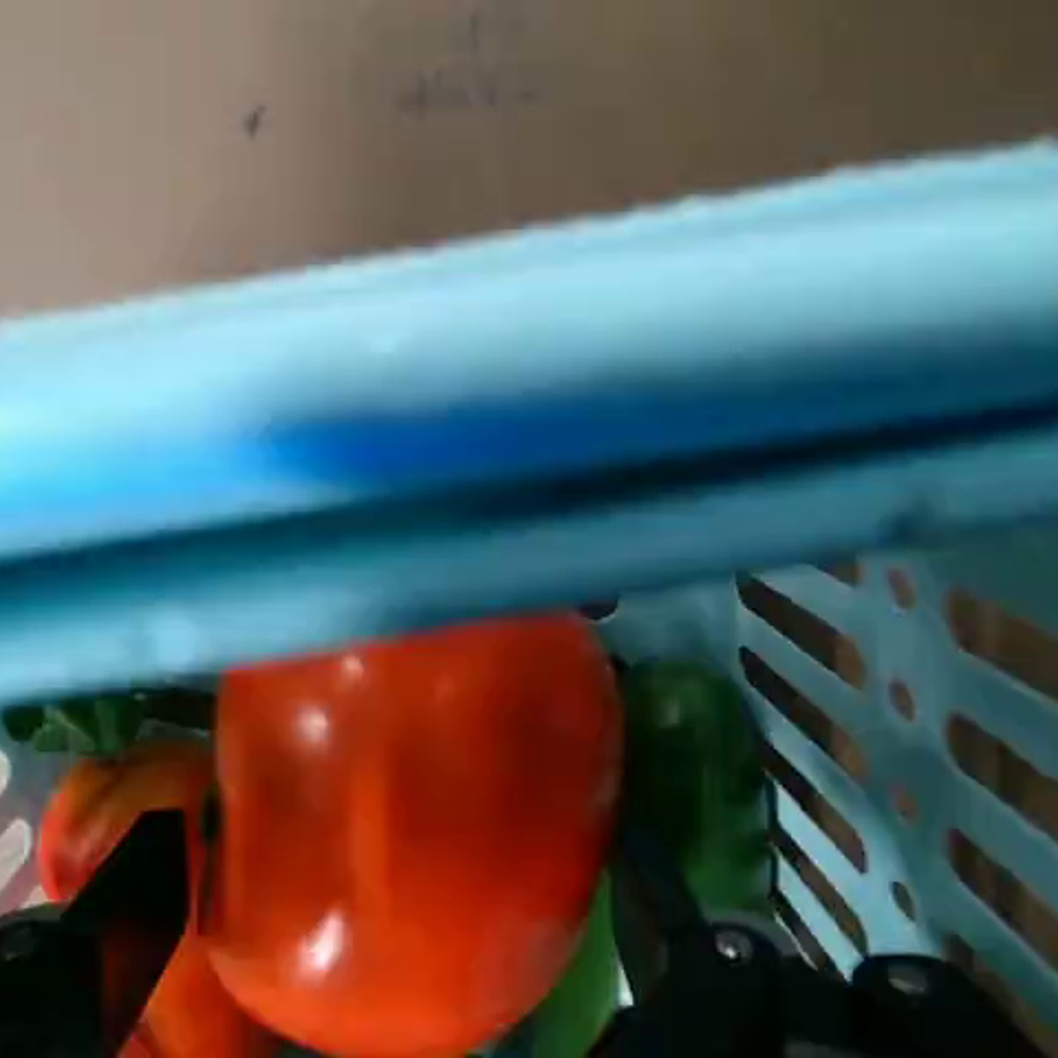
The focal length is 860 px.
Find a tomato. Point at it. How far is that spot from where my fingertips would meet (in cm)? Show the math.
Where the fingertips would meet: at (403, 831), depth ≈ 15.6 cm
Tomato: at (419, 783), depth ≈ 11.8 cm
Ahead = object depth - fingertip depth = 11.8 - 15.6 = -3.8 cm
Right of the fingertips ≈ 0.4 cm
Down from the fingertips ≈ -2.0 cm
Straight-line distance = √(ahead² + right² + down²) = √((-3.8)² + 0.4² + (-2.0)²) = 4.3 cm
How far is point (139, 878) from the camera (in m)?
0.122
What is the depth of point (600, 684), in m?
0.138
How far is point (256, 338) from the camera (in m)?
0.028
